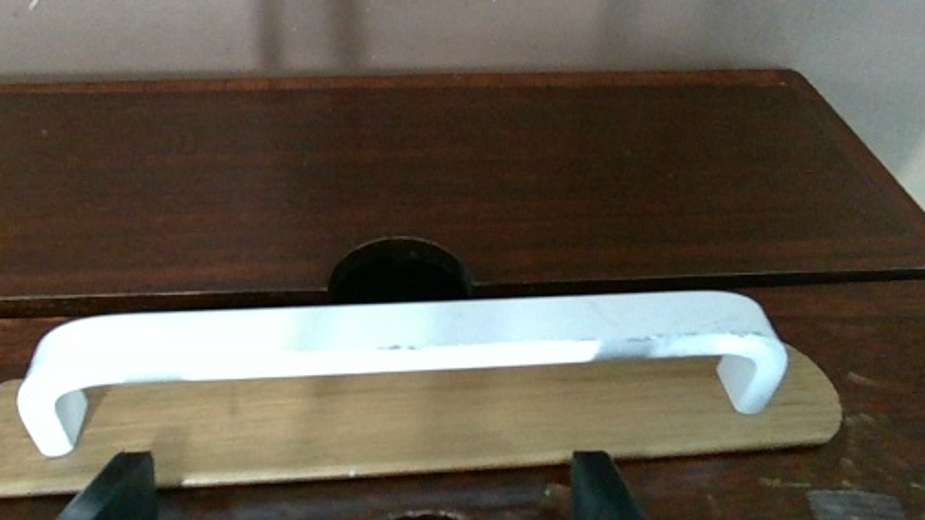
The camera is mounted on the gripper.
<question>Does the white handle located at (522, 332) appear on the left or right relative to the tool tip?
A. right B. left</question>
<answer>A. right</answer>
